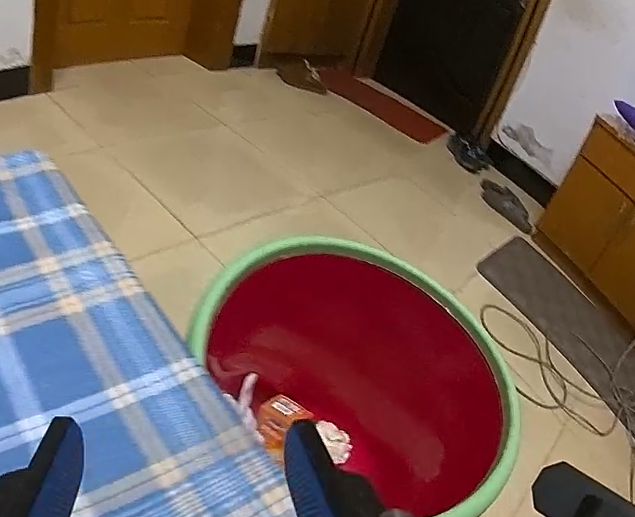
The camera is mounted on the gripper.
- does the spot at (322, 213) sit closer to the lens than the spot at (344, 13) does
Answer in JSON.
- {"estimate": true}
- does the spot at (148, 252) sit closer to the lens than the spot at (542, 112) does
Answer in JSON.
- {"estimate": true}
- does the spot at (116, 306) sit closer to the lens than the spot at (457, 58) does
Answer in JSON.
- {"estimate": true}
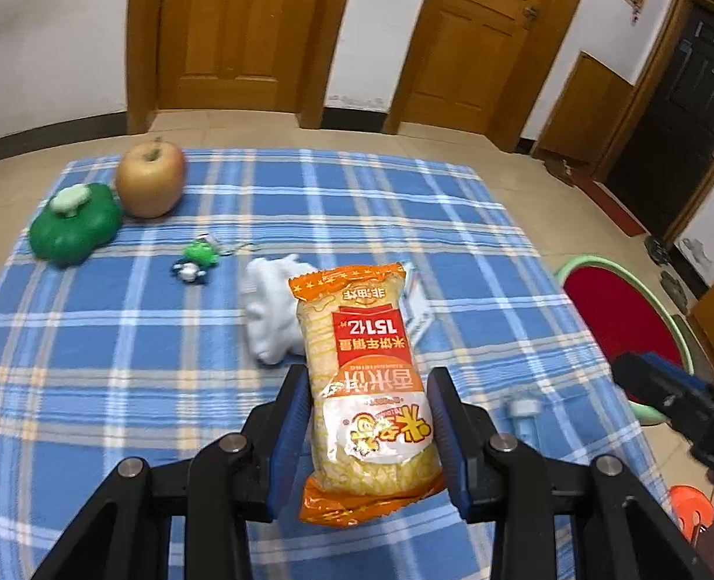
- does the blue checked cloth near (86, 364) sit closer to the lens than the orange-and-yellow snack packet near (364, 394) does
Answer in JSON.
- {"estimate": false}
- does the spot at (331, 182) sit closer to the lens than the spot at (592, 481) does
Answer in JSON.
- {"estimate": false}
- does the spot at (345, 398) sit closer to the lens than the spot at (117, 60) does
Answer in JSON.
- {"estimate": true}
